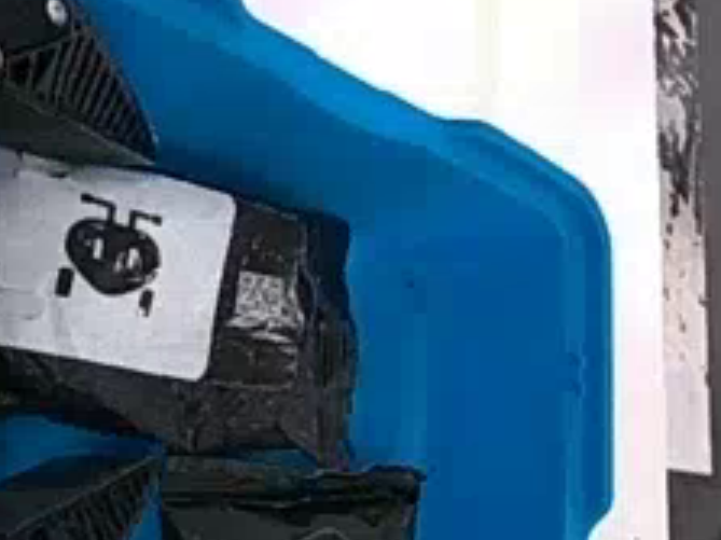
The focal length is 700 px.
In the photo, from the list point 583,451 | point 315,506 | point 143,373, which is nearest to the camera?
point 143,373

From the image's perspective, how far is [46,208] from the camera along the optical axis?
0.170 metres

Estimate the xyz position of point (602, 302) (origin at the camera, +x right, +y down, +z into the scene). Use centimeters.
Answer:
(9.0, 1.2, 25.6)

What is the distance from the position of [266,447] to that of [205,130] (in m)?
0.096

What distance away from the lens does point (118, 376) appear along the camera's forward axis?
17.8cm

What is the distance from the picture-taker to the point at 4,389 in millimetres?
164

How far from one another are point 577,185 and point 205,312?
142mm

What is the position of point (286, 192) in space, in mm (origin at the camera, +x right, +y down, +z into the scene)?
(-25, -27, 246)

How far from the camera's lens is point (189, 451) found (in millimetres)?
191

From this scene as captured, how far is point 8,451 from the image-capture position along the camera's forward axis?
7.31 inches

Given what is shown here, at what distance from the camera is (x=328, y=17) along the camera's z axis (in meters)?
0.299

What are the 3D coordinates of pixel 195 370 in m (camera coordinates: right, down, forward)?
(-0.045, 0.028, 0.193)

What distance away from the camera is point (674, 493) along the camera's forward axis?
174.0cm

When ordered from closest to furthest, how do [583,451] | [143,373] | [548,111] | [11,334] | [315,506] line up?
[11,334]
[143,373]
[315,506]
[583,451]
[548,111]

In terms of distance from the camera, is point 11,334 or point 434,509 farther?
point 434,509

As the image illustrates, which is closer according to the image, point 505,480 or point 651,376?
point 505,480

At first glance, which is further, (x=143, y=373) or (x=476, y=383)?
(x=476, y=383)

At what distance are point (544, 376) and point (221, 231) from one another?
128 millimetres

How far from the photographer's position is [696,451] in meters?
1.857

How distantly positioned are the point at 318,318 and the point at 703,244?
2.138 metres

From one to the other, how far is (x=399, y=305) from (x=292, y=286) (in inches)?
3.07

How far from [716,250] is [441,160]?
7.187ft

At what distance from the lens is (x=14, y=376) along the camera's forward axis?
164 millimetres
